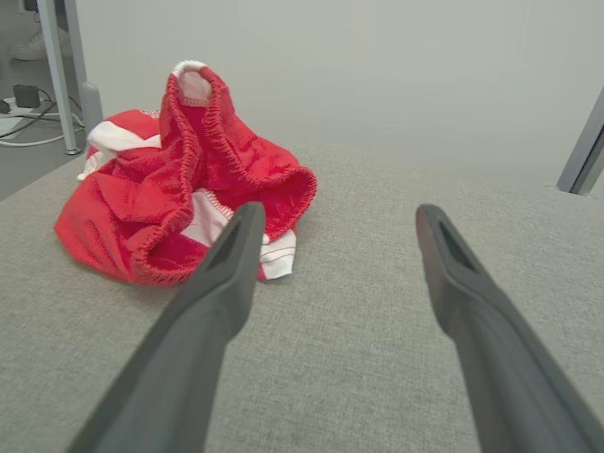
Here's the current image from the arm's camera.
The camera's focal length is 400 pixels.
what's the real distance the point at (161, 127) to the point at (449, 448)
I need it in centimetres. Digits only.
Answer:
24.4
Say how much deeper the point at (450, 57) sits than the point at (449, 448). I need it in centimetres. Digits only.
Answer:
43.1
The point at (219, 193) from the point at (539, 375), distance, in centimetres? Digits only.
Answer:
24.4
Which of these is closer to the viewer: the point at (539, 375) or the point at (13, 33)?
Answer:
point at (539, 375)
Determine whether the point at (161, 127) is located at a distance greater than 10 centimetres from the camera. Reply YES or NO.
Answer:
YES
